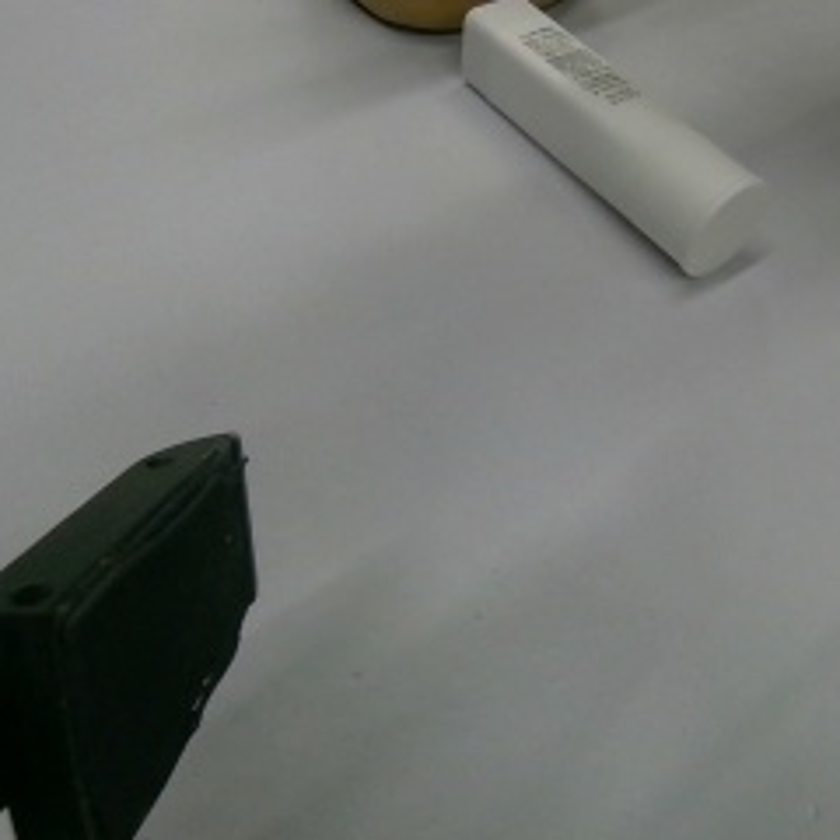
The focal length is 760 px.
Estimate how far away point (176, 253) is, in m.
0.159
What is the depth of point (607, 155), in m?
0.169
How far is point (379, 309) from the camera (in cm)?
15.6
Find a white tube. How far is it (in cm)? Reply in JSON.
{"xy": [684, 190], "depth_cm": 15.8}
